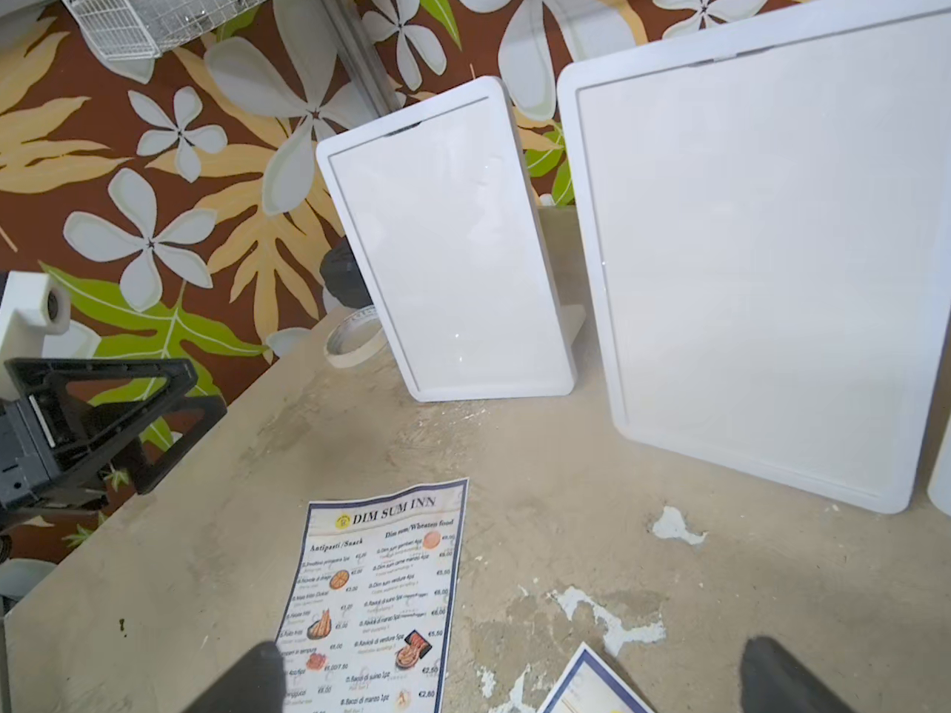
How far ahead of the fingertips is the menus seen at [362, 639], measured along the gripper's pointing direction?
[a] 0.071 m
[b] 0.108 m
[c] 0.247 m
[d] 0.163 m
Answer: d
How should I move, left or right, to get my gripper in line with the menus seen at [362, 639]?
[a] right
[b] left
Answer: b
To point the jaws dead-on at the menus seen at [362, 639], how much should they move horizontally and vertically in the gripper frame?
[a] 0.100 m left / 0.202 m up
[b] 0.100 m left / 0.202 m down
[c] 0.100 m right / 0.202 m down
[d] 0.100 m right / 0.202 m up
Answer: b
